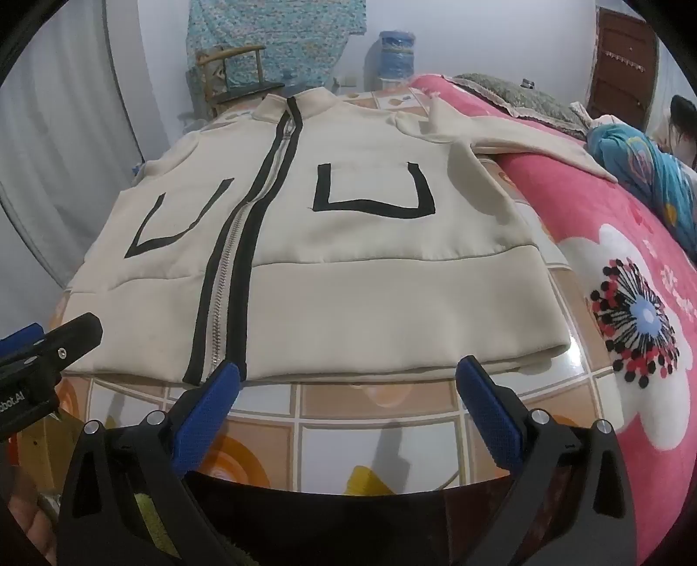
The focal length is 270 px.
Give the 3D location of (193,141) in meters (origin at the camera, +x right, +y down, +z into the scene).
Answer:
(-0.294, -0.284, 0.403)

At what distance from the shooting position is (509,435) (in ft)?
0.199

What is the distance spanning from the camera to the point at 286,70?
57.84 inches

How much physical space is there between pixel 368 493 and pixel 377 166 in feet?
1.049

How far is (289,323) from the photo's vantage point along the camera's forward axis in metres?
0.171

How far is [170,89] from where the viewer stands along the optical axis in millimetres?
1166

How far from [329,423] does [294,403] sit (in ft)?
0.081

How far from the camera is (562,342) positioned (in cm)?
12.4

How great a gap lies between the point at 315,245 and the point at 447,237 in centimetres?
10.9

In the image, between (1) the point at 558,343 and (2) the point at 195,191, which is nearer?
(1) the point at 558,343

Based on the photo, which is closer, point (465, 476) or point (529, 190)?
point (465, 476)

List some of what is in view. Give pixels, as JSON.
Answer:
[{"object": "pink floral blanket", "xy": [631, 261]}]

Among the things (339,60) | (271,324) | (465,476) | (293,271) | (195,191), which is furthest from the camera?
(339,60)

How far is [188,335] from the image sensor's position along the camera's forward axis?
6.49 inches

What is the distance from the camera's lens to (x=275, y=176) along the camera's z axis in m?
0.300

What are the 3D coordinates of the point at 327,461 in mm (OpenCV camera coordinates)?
(-10, 98, 130)

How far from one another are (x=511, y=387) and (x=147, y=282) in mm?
294

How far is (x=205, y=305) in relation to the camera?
175mm
